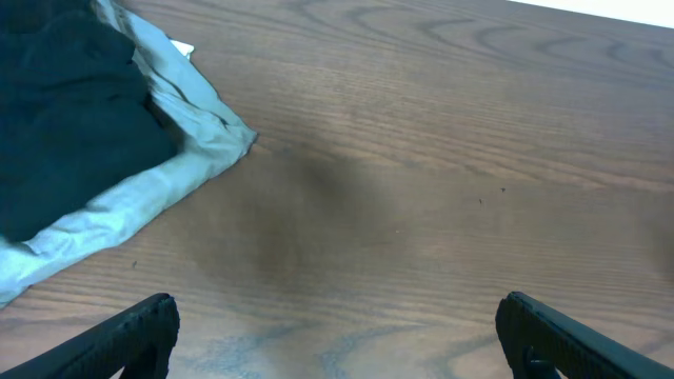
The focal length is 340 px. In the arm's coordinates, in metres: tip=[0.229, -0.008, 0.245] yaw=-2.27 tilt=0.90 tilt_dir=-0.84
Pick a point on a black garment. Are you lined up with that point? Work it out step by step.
Black garment: at (82, 136)
Where the gripper would land if it went straight down: (292, 336)
Gap right in the image ≈ -0.191 m
Gap up in the image ≈ 0.153 m
Image right, in the arm's axes = (cos(yaw), sin(yaw)) = (cos(-2.27), sin(-2.27)) = (-0.644, -0.765)
Image up, in the arm's axes = (-sin(yaw), cos(yaw)) = (0.765, -0.644)
Move = gap right × image right + gap up × image up = -0.191 × (-0.644, -0.765) + 0.153 × (0.765, -0.644) = (0.240, 0.048) m
Goal = tip + move = (0.229, -0.008) + (0.240, 0.048) = (0.469, 0.040) m
Length of the move = √(0.240² + 0.048²) = 0.245 m
Lined up (within 0.02 m)? 0.245 ≥ 0.02, so no
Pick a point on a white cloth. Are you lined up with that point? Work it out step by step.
White cloth: at (92, 230)
Where the gripper would land if it went straight down: (292, 336)
Gap right in the image ≈ -0.187 m
Gap up in the image ≈ 0.086 m
Image right, in the arm's axes = (cos(yaw), sin(yaw)) = (cos(-2.27), sin(-2.27)) = (-0.644, -0.765)
Image up, in the arm's axes = (-sin(yaw), cos(yaw)) = (0.765, -0.644)
Move = gap right × image right + gap up × image up = -0.187 × (-0.644, -0.765) + 0.086 × (0.765, -0.644) = (0.186, 0.088) m
Goal = tip + move = (0.229, -0.008) + (0.186, 0.088) = (0.415, 0.080) m
Length of the move = √(0.186² + 0.088²) = 0.206 m
Lined up (within 0.02 m)? 0.206 ≥ 0.02, so no
